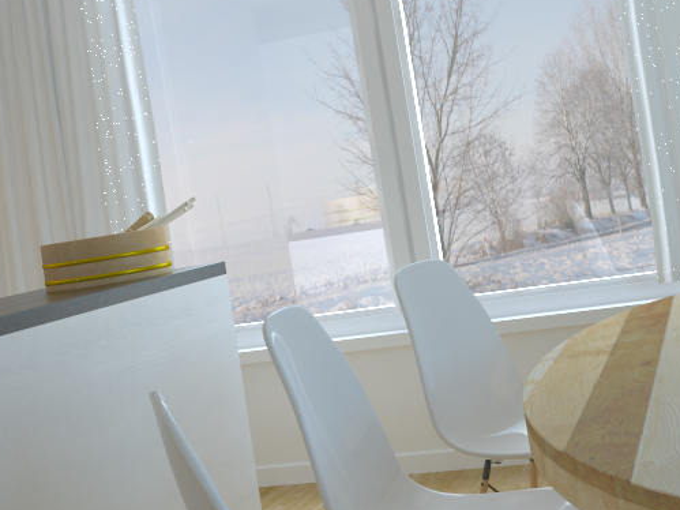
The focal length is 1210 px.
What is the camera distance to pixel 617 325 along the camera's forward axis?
2.63m

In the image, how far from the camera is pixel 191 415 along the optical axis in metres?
3.46

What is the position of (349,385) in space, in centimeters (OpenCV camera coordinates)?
(2, 26, 243)

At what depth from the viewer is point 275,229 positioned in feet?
16.2

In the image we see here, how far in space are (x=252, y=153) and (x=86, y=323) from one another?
6.83 ft

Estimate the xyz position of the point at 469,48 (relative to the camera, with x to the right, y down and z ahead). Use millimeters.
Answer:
(505, -803, 4642)

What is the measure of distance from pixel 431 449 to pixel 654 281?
1.07 metres

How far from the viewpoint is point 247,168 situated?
4961mm

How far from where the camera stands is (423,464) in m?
4.75

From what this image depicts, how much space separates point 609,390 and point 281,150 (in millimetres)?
3126

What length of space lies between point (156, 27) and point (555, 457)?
378cm

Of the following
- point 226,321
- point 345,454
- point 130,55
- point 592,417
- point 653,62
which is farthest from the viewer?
point 130,55

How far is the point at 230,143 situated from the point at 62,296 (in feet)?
6.37

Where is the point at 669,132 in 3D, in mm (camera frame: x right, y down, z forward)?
(1189, -439, 4318)

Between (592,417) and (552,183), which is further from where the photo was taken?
(552,183)

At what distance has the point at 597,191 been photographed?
4.55m

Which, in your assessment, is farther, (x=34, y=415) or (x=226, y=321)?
(x=226, y=321)

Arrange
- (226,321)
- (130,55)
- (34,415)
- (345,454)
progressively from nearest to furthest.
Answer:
(345,454) < (34,415) < (226,321) < (130,55)

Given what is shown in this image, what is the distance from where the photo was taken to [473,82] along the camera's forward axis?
465 cm

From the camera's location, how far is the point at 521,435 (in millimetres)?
2998

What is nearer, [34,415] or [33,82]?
[34,415]

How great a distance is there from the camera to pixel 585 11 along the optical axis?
4.50m

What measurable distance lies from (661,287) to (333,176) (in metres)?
1.34
